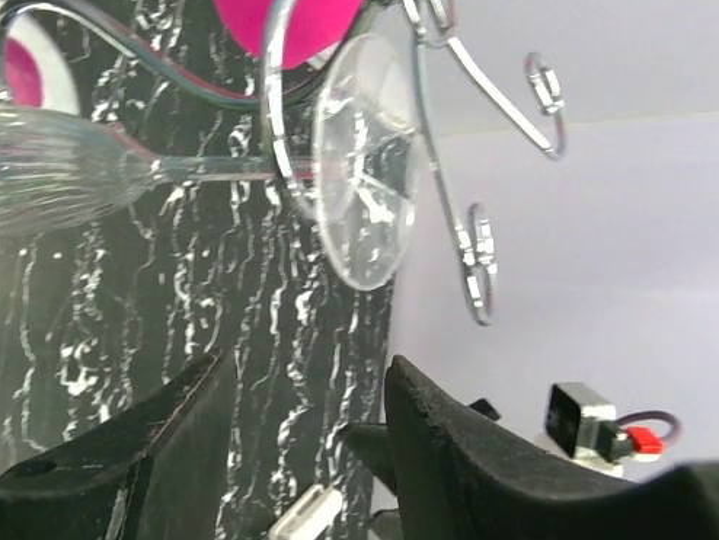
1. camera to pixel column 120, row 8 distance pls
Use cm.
45.6 centimetres
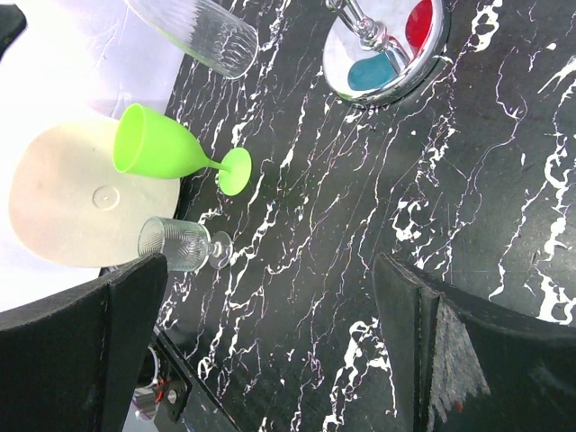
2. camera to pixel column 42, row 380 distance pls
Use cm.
7.0 centimetres
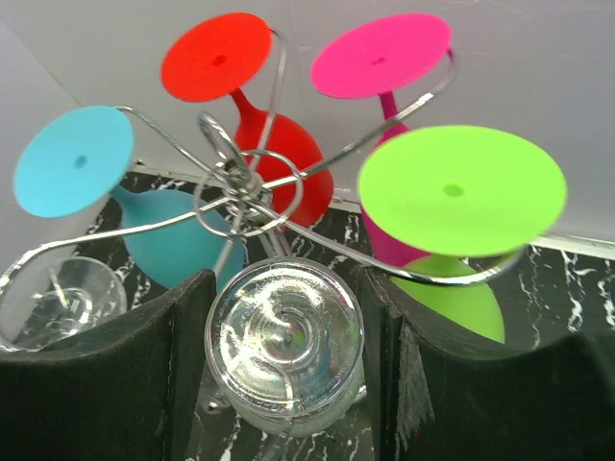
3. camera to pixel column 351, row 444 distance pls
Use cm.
40.7 centimetres
